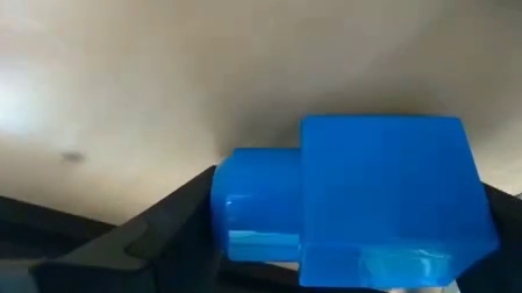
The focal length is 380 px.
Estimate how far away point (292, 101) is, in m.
0.089
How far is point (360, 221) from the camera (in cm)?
7.1
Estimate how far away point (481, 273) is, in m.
0.077
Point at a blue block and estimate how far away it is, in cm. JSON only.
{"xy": [362, 204], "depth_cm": 7.3}
